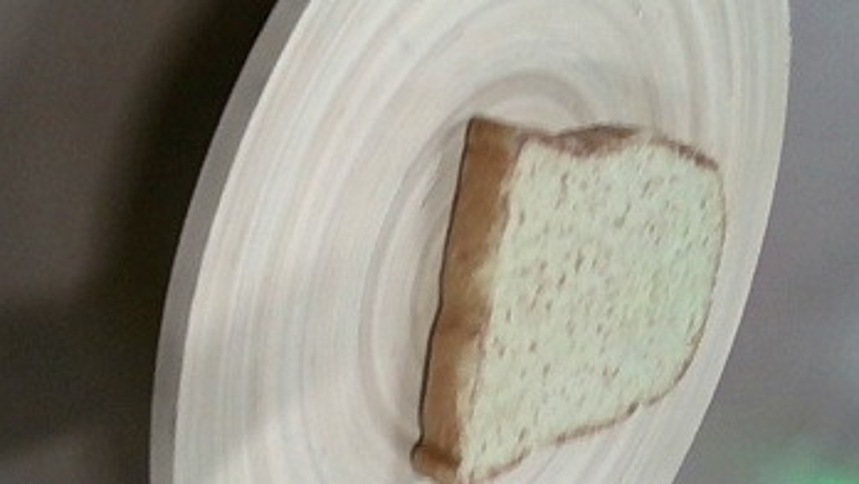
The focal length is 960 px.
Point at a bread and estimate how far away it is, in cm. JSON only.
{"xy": [583, 243], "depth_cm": 31.8}
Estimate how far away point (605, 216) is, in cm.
32.3
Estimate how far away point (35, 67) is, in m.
0.196
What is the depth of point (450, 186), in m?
0.288
